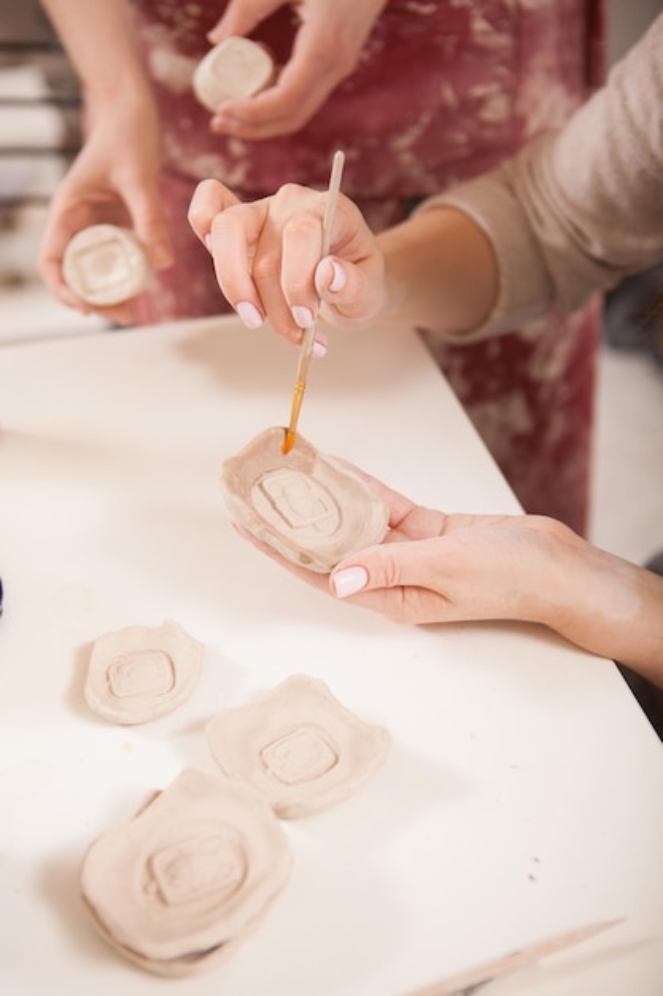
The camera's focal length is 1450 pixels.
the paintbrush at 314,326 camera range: 30.5 inches
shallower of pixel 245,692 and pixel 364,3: pixel 245,692
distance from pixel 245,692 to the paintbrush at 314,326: 7.8 inches
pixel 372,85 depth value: 37.6 inches
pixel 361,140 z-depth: 38.5 inches
